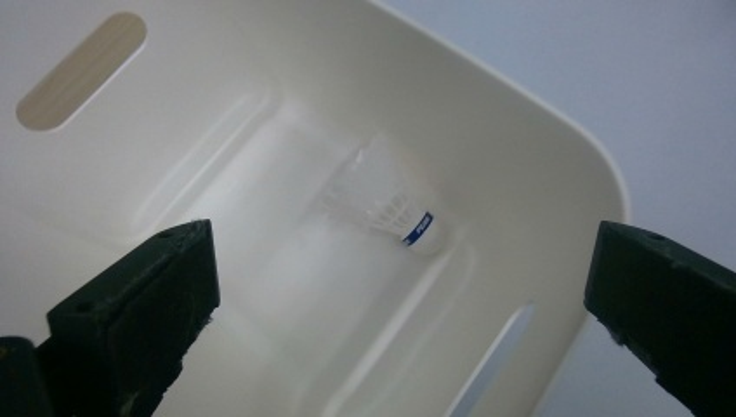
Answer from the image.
Operator: Depth of the spot at pixel column 125, row 32 from the viewer?
Robot: 21.0 cm
Operator: Measure how far the shuttlecock at column 391, row 207 and the spot at pixel column 608, row 145 are from each other.
Robot: 16.8 cm
Operator: Find how much deeper the shuttlecock at column 391, row 207 is than the spot at pixel column 483, row 94 in this image.
Robot: 12.2 cm
Operator: Tell me how far into the scene the spot at pixel column 290, row 54 sits, measured from the camera.
Robot: 23.2 cm
Operator: The spot at pixel column 603, row 127 is it farther from camera than the spot at pixel column 294, row 65? Answer yes or no.
Robot: yes
Operator: camera to the spot at pixel column 608, row 145 distance pls
Robot: 27.7 cm
Operator: how far away is the spot at pixel column 346, row 205 from the camera in this shot
Robot: 27.6 cm
